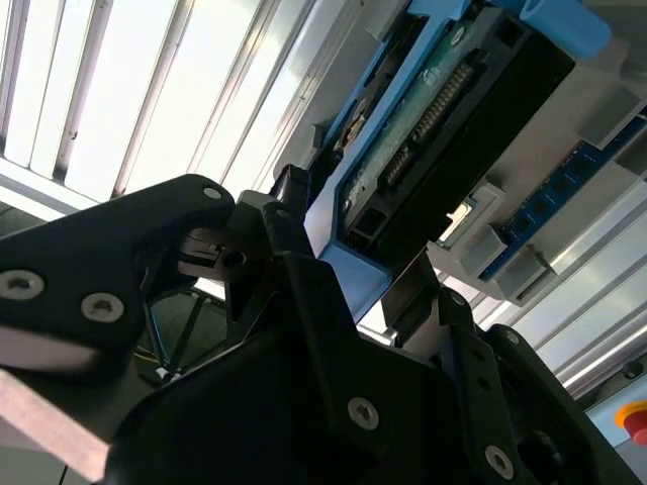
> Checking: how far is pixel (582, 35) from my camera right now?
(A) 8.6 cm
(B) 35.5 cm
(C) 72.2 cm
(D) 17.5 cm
(A) 8.6 cm
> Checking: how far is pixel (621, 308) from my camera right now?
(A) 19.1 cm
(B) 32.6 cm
(B) 32.6 cm
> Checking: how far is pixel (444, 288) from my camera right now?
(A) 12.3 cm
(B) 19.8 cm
(A) 12.3 cm
